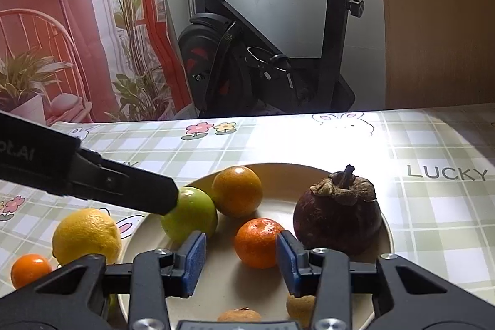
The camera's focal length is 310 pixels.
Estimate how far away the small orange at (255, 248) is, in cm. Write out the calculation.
True span ≈ 3.5 cm
Opposite edges: (251, 267), (263, 217)
Span in the image = √((263 − 251)² + (267 − 217)²) = 51 px
Distance = focal length × true span / span in the image = 310 × 3.5 / 51 = 21.3 cm
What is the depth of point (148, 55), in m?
1.06
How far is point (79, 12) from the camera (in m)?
0.72
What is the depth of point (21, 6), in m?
0.57
